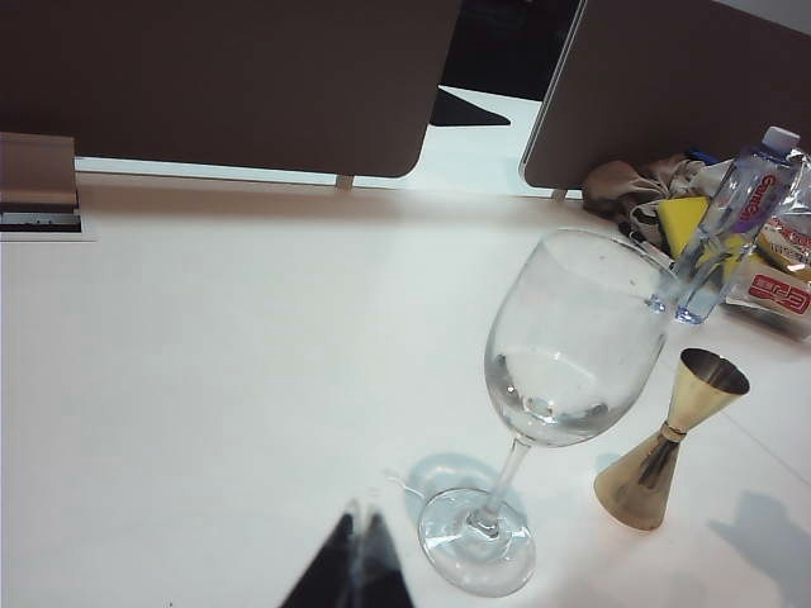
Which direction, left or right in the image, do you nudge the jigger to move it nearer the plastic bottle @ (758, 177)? right
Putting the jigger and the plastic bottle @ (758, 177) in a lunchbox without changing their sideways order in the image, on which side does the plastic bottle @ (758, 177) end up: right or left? right
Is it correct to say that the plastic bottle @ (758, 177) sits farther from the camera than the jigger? yes
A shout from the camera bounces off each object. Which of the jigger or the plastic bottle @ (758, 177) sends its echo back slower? the plastic bottle
